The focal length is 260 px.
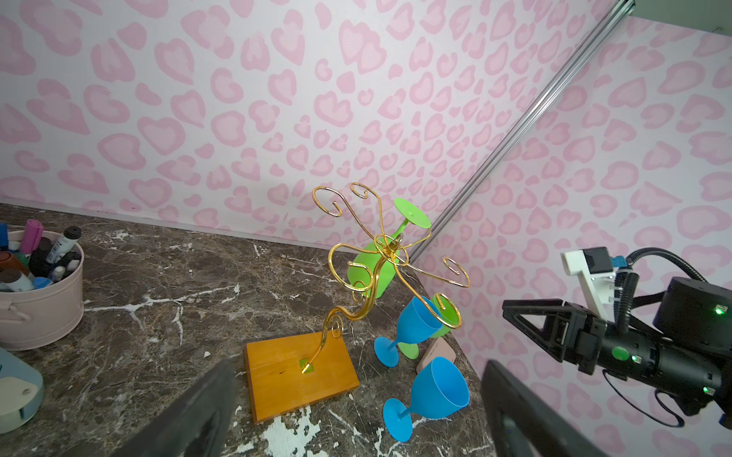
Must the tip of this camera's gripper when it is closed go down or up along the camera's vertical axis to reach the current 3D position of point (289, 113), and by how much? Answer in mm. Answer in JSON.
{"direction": "up", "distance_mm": 288}

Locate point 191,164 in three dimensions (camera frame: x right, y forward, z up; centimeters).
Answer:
(-35.4, 55.3, 12.9)

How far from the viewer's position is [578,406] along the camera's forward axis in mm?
661

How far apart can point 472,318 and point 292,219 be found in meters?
0.69

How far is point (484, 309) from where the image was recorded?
87.5cm

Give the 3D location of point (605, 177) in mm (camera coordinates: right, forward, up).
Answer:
(670, 685, 127)

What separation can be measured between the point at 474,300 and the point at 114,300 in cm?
96.0

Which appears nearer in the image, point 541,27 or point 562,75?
point 541,27

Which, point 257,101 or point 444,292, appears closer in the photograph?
point 257,101

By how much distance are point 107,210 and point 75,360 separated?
1.026 feet

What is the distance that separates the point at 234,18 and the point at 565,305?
2.174ft

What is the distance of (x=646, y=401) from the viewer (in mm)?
576

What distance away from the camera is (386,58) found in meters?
0.57

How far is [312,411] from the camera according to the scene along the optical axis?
46.8 centimetres

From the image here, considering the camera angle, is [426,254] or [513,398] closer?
[513,398]

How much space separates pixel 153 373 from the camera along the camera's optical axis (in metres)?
0.39

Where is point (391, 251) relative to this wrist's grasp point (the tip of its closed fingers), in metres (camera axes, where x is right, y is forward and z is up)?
(0.049, 0.260, 0.021)

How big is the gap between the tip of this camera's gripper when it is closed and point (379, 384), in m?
0.56

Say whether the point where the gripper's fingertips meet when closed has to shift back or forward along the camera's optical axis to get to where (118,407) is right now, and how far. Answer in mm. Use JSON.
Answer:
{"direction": "forward", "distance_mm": 248}

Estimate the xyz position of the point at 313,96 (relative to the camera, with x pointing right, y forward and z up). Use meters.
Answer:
(-0.094, 0.565, 0.272)

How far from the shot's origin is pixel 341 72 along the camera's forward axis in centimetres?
55.6

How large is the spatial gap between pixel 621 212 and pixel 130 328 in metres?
1.08

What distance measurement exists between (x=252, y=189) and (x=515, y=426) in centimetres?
66.1

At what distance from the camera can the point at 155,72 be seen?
0.44 metres

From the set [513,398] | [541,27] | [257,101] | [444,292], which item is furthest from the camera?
[444,292]

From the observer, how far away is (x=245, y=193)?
2.105 feet

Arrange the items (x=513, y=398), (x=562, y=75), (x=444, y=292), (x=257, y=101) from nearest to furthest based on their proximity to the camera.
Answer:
(x=513, y=398), (x=257, y=101), (x=562, y=75), (x=444, y=292)
